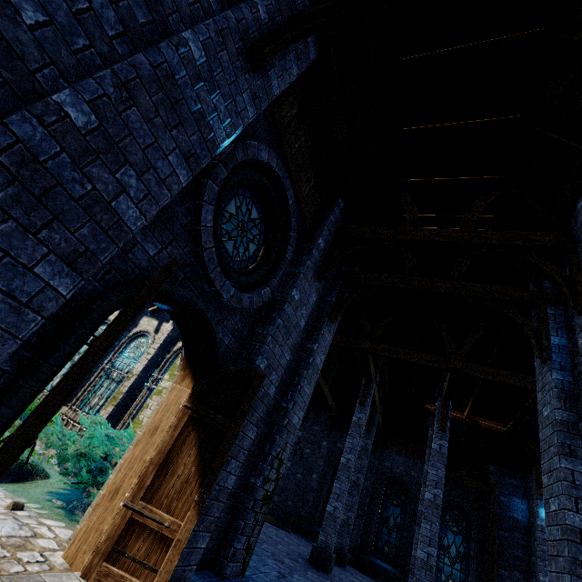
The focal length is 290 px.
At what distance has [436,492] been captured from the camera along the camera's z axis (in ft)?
32.6

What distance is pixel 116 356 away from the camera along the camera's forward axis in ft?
42.9

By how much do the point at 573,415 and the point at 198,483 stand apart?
5.97 metres

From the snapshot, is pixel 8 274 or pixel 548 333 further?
pixel 548 333

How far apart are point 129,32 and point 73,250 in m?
2.04

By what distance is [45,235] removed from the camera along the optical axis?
2.01m

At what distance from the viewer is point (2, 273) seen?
6.02 ft

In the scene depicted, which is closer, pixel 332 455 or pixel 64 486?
pixel 64 486

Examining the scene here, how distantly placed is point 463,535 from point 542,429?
47.1 feet

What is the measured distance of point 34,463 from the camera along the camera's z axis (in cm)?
609

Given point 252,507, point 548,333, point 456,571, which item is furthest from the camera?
point 456,571

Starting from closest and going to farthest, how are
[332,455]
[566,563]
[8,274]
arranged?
[8,274], [566,563], [332,455]

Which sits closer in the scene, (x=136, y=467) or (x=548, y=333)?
(x=136, y=467)

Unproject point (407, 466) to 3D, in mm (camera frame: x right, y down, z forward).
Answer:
(6820, 10270, 16984)

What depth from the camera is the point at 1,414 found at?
2.13 meters

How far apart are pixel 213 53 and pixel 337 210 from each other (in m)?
4.43

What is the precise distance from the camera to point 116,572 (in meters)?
2.99

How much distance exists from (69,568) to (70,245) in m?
3.43

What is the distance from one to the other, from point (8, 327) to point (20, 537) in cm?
293

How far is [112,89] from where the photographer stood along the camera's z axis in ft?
7.39

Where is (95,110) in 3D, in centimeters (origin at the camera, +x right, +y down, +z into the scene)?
(-146, -134, 217)

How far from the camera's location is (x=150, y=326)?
1373 centimetres

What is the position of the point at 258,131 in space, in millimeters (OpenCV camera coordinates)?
(-504, -2489, 4539)
